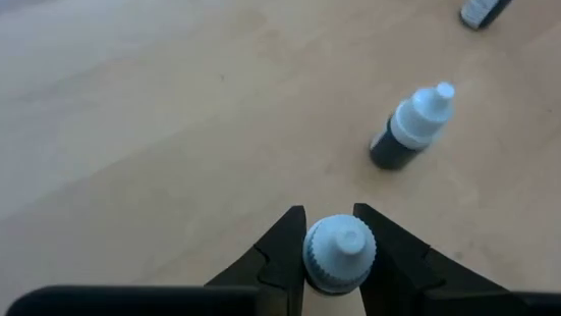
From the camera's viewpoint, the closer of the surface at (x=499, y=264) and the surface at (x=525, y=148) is the surface at (x=499, y=264).
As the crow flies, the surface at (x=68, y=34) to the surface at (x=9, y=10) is 0.031m.
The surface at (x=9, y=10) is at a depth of 0.160m.
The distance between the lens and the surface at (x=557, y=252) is 0.143m.
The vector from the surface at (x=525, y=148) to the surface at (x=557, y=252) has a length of 0.051m.
